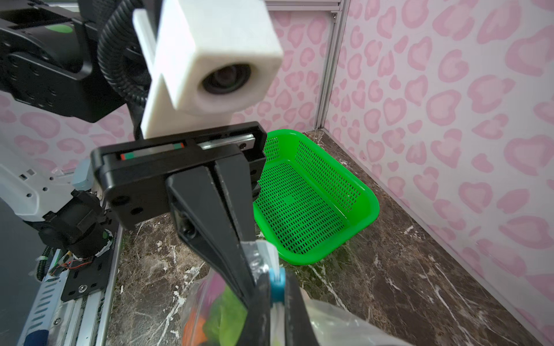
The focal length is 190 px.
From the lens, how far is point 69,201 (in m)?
0.35

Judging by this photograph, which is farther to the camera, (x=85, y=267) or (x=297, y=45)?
(x=297, y=45)

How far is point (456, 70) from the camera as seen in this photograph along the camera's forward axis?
0.41 m

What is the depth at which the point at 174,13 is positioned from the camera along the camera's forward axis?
0.05 meters

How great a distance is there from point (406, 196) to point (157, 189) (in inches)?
25.34

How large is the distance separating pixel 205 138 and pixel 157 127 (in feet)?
0.09

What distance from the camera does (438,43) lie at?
42.4 cm

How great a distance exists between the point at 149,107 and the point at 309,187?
0.53 m

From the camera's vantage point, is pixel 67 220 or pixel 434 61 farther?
pixel 434 61

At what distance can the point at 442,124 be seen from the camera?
0.45 m

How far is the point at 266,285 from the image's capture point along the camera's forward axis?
0.08 metres

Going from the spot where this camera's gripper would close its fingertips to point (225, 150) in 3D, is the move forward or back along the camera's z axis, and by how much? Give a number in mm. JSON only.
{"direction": "forward", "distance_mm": 24}

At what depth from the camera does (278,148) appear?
642mm

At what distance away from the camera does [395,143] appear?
0.56 metres

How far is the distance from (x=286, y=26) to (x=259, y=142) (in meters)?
0.62

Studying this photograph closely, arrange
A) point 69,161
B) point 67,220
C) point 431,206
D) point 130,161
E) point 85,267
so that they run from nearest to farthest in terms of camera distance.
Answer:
1. point 130,161
2. point 67,220
3. point 85,267
4. point 431,206
5. point 69,161

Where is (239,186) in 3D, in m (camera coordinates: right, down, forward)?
(-0.021, 0.007, 0.112)

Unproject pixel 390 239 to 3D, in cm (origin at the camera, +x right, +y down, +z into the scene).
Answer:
(28.1, 15.1, 47.4)

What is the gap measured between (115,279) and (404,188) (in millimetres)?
742

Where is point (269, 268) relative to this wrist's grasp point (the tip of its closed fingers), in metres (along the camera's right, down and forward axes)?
(-0.002, -0.004, 0.007)

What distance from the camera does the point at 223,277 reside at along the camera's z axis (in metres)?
0.11

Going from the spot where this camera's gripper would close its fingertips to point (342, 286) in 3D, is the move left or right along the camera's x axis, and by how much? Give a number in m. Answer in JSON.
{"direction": "right", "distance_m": 0.138}

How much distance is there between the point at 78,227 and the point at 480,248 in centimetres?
81.7

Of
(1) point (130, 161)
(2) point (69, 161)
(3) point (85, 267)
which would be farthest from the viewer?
(2) point (69, 161)

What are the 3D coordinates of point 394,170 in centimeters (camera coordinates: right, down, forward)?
(36.0, -0.8, 58.4)

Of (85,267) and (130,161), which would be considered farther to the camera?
(85,267)

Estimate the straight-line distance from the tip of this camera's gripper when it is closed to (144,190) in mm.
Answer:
79
